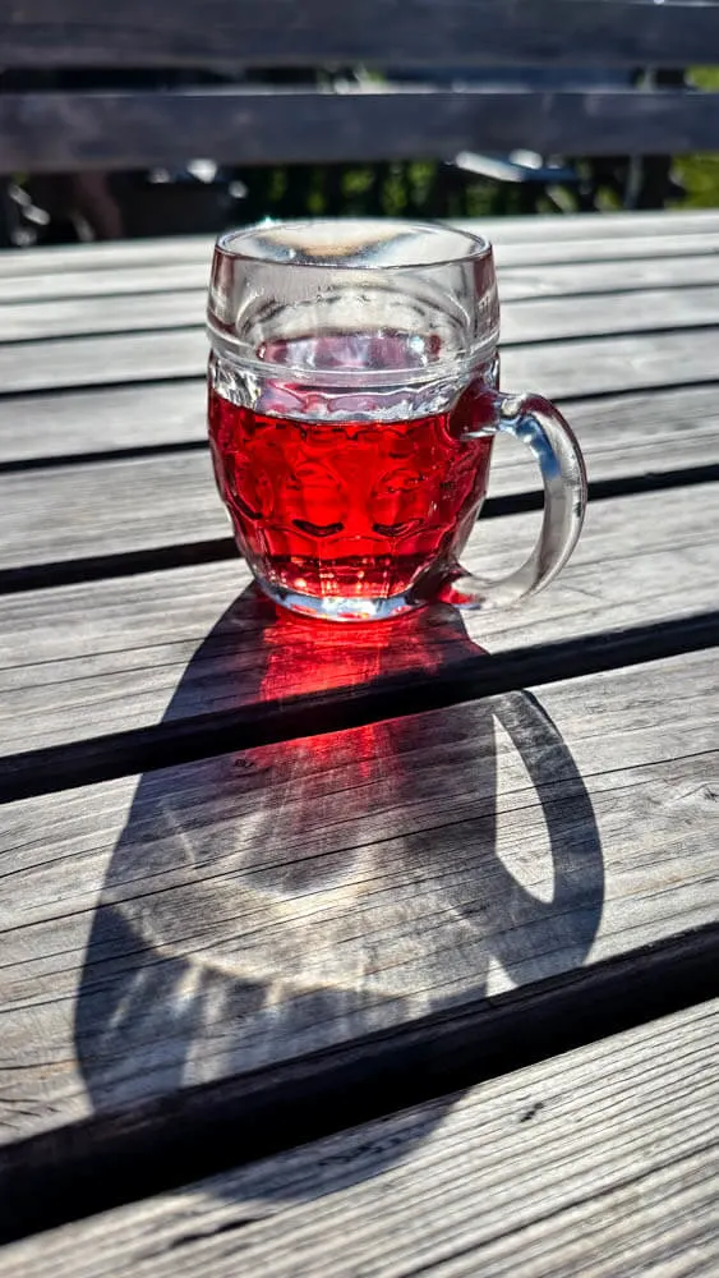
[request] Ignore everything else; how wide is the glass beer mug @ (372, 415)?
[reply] 11.7 cm.
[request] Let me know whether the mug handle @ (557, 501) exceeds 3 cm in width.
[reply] Yes.
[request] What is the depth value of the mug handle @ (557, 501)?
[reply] 55.5 cm.
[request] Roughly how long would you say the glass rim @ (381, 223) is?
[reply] 8.1 cm.
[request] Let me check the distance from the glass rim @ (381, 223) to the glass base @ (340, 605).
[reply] 12.0 cm.
